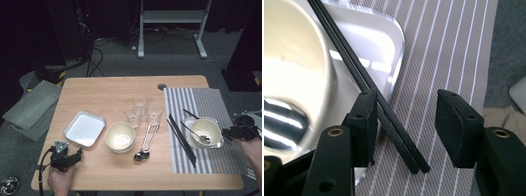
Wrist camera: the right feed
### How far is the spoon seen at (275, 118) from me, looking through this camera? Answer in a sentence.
The depth is 12.2 cm.

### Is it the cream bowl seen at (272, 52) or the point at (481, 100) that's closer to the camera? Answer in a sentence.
The cream bowl seen at (272, 52) is in front.

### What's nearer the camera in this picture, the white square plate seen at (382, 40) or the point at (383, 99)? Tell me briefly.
Going with the point at (383, 99).

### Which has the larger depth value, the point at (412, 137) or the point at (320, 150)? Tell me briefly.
Probably the point at (412, 137).

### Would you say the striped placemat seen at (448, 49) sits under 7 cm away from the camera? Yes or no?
No

